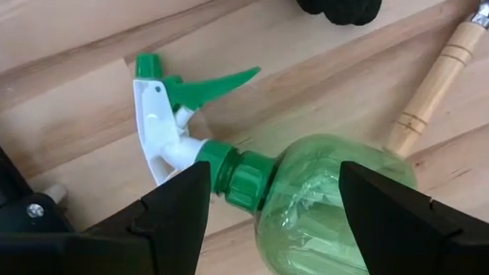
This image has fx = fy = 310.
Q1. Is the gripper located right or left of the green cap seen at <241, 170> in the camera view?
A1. right

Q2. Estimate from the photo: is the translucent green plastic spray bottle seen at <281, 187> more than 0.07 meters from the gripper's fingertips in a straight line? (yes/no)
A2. no

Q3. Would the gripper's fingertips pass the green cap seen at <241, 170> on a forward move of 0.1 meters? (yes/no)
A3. yes

